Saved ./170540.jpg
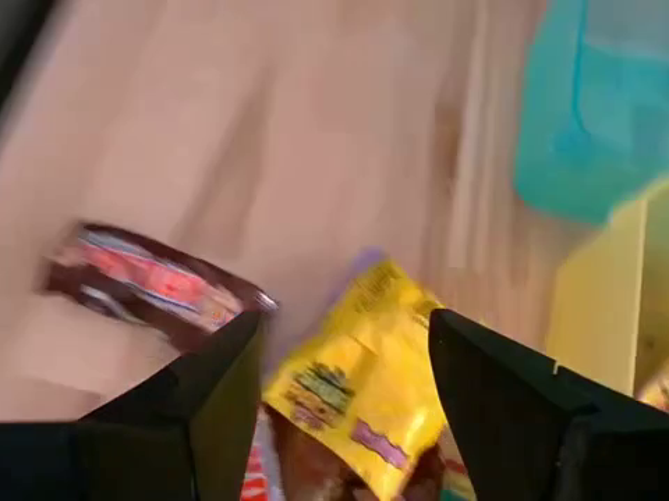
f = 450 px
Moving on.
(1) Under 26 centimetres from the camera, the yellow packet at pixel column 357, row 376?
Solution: yes
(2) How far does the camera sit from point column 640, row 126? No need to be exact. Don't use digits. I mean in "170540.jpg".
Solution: twenty-five centimetres
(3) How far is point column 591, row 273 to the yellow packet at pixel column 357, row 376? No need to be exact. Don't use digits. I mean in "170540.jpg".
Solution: ten centimetres
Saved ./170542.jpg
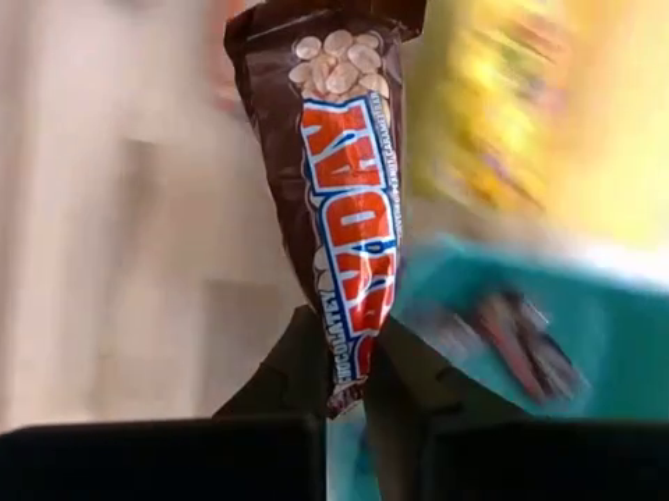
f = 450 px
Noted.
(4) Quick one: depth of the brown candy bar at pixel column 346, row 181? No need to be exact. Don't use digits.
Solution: nine centimetres
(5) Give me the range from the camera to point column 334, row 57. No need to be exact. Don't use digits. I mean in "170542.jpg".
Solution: nine centimetres
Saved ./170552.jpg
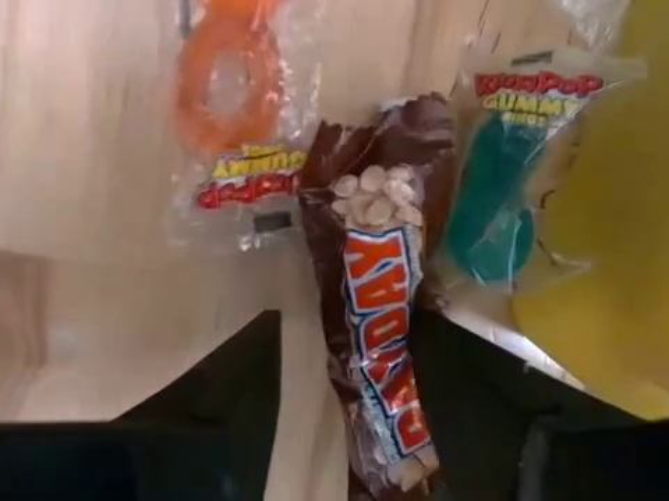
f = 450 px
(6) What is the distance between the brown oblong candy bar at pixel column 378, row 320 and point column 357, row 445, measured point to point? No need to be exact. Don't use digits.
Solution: three centimetres
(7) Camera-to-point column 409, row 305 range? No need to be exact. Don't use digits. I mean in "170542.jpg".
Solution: twenty-four centimetres
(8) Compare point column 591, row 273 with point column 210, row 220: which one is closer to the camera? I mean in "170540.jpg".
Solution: point column 591, row 273
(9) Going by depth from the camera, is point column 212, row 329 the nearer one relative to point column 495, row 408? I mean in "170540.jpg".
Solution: no
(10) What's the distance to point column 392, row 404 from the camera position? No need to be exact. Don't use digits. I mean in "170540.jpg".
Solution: sixteen centimetres
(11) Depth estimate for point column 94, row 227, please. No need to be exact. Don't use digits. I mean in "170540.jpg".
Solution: eighteen centimetres
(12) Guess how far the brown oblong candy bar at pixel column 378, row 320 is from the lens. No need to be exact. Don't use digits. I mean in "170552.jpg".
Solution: nine centimetres
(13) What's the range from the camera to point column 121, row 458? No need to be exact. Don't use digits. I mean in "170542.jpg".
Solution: three centimetres
